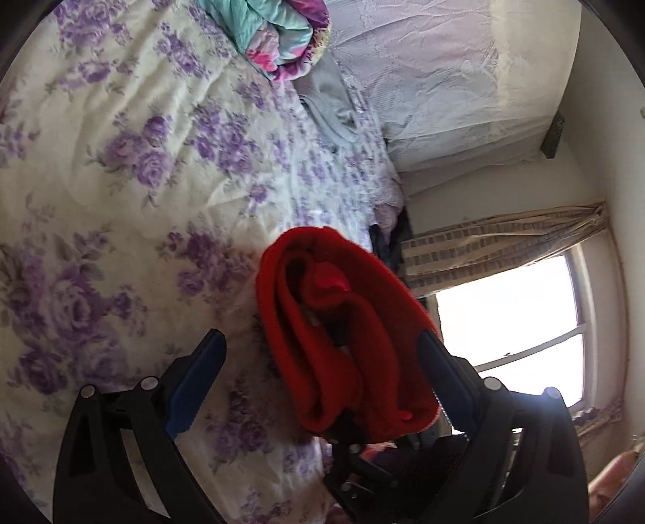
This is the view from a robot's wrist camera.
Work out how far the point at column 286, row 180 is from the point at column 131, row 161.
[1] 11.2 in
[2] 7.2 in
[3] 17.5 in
[2]
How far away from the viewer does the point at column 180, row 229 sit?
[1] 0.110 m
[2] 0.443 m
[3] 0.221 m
[1]
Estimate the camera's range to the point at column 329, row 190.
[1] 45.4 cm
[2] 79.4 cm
[1]
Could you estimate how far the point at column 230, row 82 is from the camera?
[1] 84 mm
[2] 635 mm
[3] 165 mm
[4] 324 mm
[3]
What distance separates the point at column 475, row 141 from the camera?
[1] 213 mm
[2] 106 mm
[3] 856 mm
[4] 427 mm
[3]
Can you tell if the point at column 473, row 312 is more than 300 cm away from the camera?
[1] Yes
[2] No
[2]
